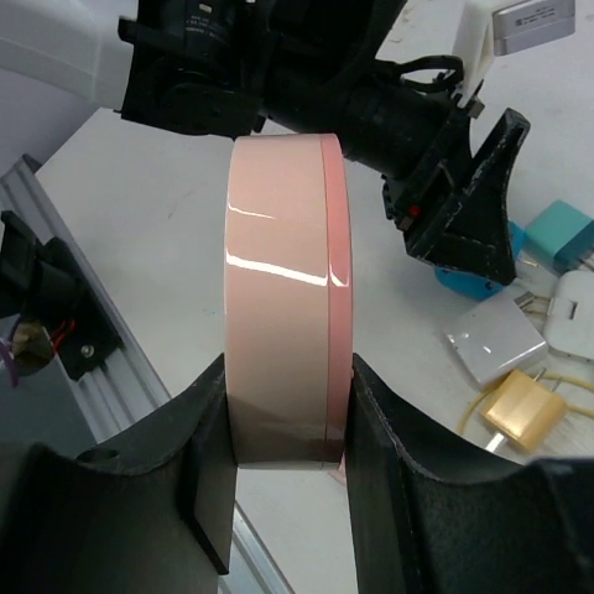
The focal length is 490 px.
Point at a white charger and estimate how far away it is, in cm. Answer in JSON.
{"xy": [494, 339], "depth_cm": 35.6}
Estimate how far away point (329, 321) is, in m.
0.102
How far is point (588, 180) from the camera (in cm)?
39.7
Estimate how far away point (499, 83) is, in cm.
46.0
